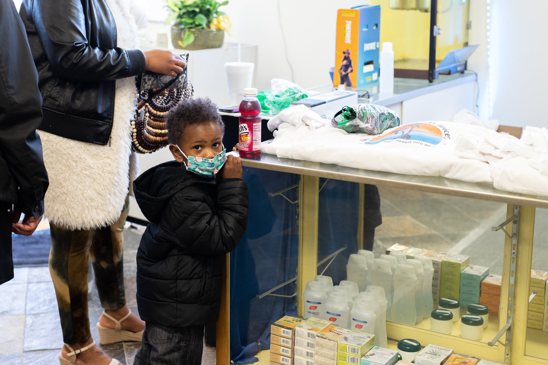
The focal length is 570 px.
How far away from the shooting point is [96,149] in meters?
1.80

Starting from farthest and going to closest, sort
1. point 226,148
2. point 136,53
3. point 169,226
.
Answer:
point 226,148 → point 136,53 → point 169,226

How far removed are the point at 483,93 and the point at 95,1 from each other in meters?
2.31

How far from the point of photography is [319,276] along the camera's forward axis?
187 cm

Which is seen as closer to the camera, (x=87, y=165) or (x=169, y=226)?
(x=169, y=226)

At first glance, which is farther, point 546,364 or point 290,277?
point 290,277

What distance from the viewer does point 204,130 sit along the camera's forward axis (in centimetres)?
149

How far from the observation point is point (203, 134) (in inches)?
58.7

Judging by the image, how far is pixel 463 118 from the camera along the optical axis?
292 cm

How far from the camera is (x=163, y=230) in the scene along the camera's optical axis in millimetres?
1513

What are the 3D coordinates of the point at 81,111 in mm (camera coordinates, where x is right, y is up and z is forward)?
(-594, 221, 1747)

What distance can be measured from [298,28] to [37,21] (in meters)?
2.20

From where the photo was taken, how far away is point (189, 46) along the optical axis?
3195 mm

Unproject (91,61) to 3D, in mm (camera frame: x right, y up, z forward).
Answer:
(-539, 357, 1670)

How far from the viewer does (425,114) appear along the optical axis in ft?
8.81

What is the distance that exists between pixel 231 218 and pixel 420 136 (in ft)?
1.79

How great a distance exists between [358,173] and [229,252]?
44cm

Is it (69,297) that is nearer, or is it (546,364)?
(546,364)

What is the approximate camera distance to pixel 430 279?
1733 mm

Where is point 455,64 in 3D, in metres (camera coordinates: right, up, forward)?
(1.01, 0.66, 3.13)

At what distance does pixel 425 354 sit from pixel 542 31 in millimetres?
2189

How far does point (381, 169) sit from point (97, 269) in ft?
4.42

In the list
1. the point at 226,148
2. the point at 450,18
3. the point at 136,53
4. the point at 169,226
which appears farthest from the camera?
the point at 450,18
